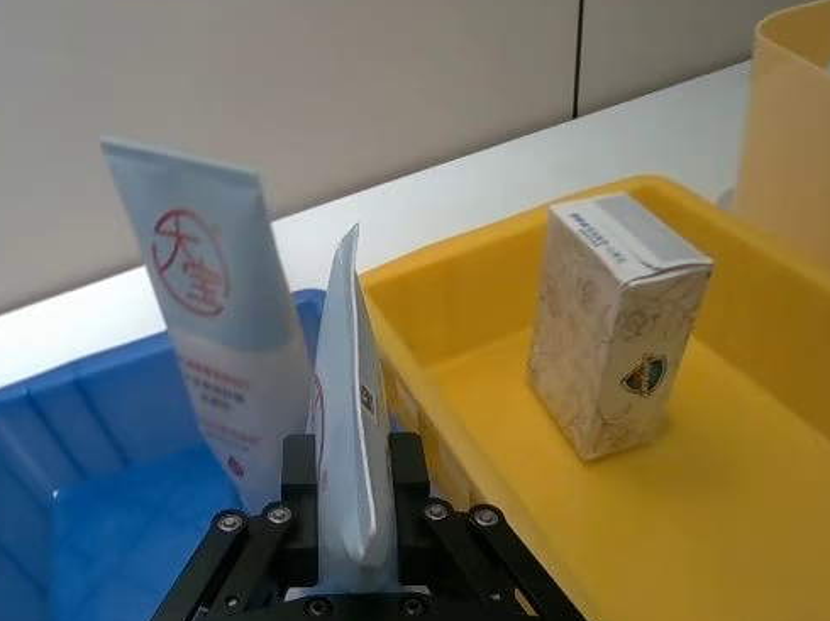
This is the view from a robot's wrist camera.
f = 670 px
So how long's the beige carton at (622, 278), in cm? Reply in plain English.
Along its longest axis, the beige carton at (622, 278) measures 10.9 centimetres.
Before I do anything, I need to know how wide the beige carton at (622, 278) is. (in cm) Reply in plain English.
Edge to edge, the beige carton at (622, 278) spans 6.4 centimetres.
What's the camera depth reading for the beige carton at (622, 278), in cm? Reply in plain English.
The beige carton at (622, 278) appears at a camera distance of 22.3 centimetres.
